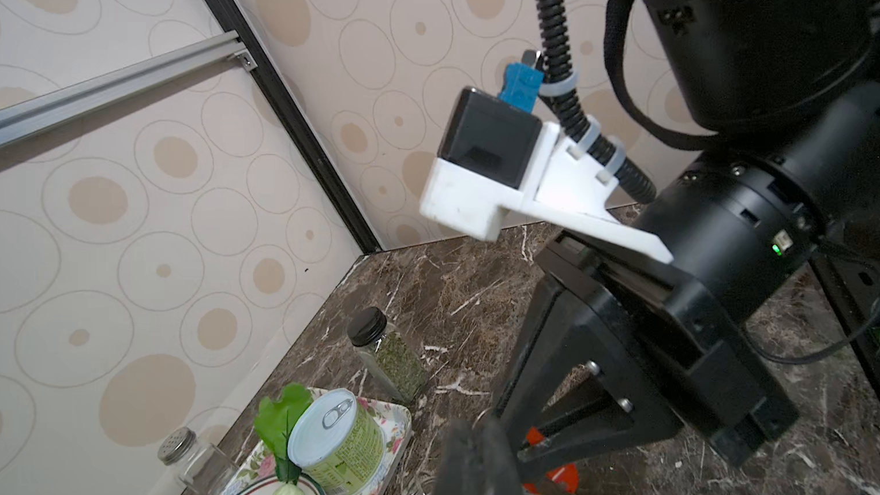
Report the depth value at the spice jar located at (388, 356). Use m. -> The spice jar located at (388, 356) sits about 0.421 m away.
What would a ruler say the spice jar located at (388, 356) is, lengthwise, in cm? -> About 11.2 cm, I think.
